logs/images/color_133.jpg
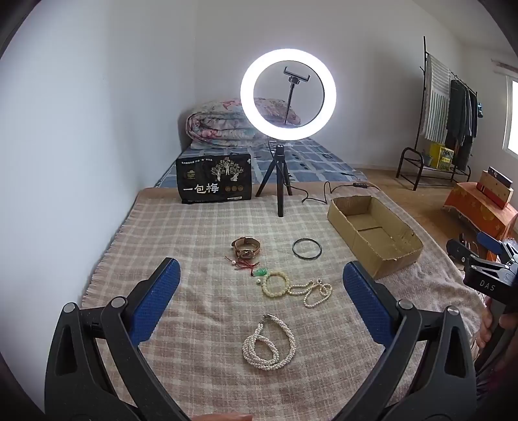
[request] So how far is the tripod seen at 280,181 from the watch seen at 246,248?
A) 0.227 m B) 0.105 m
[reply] A
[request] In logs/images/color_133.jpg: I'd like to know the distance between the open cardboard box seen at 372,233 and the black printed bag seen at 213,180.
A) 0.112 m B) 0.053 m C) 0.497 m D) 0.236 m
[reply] C
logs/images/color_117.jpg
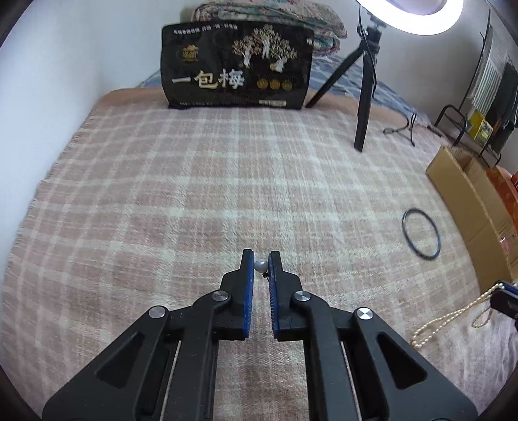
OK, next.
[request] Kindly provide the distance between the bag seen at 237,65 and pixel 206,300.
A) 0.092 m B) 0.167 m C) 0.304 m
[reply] C
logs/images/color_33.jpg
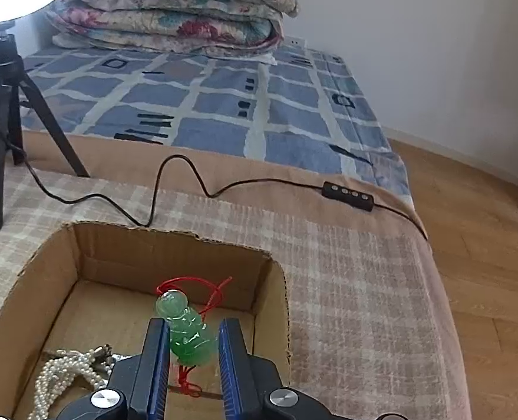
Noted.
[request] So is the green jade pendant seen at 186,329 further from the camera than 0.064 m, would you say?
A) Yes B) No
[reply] A
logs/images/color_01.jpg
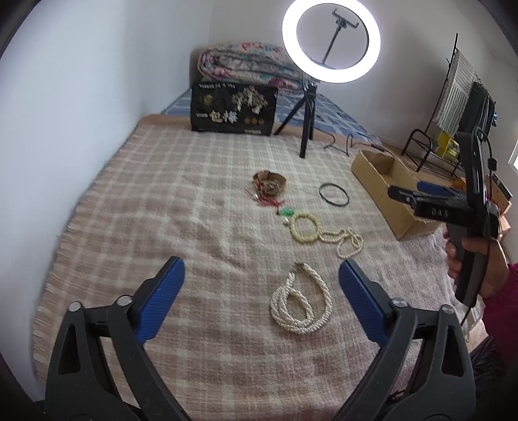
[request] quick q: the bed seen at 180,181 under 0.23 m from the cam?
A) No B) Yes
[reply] A
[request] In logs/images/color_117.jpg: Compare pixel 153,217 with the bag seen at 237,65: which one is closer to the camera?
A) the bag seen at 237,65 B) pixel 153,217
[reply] B
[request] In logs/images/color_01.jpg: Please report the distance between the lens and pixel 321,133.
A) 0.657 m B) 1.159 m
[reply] A
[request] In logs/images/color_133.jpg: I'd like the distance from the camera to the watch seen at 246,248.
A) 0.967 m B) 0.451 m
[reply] B
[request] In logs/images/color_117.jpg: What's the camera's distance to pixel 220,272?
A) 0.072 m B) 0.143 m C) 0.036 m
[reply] B
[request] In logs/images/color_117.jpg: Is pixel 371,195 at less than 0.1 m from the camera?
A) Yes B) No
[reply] B
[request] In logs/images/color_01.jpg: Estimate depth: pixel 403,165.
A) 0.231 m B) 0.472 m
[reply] B
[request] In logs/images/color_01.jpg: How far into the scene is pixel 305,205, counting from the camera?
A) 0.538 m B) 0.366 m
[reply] B
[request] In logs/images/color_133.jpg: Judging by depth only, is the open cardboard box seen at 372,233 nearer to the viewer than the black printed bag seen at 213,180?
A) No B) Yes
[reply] B
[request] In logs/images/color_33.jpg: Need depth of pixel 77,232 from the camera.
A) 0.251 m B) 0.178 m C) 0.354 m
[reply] A
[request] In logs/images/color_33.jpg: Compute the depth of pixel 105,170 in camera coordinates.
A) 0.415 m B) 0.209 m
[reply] A
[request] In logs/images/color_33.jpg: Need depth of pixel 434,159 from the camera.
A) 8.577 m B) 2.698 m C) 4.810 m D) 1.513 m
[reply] D
